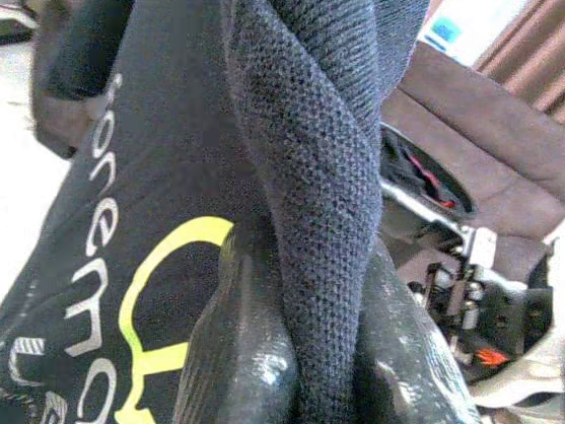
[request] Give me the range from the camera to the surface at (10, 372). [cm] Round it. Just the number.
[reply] 20
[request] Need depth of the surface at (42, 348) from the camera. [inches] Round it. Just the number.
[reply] 8
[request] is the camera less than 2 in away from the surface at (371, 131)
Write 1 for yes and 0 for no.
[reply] 0
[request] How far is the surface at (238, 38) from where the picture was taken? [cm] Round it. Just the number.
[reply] 6
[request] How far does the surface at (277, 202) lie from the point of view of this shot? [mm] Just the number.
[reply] 61
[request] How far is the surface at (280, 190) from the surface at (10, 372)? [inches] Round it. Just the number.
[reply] 9
